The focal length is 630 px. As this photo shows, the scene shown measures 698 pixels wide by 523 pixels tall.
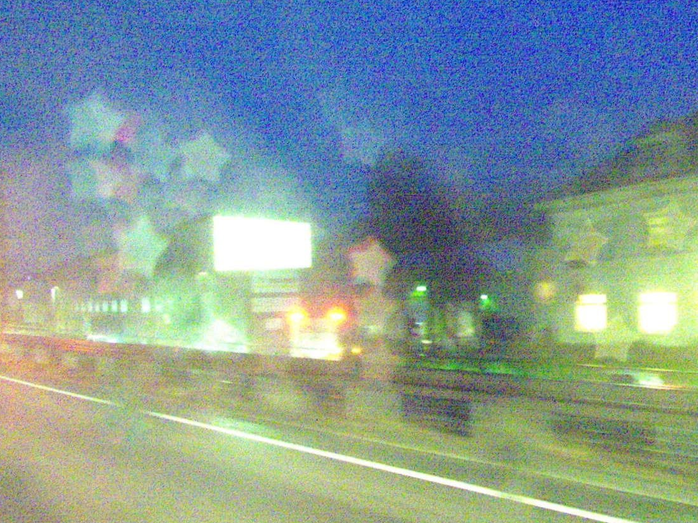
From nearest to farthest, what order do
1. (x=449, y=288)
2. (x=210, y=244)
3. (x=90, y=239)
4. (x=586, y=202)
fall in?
(x=586, y=202), (x=90, y=239), (x=449, y=288), (x=210, y=244)

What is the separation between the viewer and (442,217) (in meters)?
47.4

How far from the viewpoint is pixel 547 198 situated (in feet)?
122

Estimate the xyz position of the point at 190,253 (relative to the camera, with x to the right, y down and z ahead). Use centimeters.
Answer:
(-1611, -70, 6637)

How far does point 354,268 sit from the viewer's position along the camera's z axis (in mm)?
50462

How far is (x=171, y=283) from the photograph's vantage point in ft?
233

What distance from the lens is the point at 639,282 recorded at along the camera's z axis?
32.3 m

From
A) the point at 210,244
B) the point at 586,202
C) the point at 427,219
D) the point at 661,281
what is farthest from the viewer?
the point at 210,244

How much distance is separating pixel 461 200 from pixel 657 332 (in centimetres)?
2584

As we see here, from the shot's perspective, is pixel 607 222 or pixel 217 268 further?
pixel 217 268

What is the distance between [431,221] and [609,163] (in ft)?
48.4

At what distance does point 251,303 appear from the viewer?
55.0 meters

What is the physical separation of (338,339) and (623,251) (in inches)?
677

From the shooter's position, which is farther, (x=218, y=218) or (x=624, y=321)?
(x=218, y=218)

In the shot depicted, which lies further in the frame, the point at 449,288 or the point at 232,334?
the point at 232,334

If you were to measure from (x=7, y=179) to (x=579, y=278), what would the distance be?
33005 millimetres

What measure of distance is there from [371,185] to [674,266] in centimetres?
2595

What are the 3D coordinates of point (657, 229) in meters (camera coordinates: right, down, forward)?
(16.16, -1.63, 31.71)

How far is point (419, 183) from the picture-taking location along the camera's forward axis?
47.9 metres

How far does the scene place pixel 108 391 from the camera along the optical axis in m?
12.4

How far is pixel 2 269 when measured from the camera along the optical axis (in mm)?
38015

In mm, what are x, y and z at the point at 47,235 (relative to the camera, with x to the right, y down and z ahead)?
(-17922, -1414, 39646)

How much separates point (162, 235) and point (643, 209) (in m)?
57.9
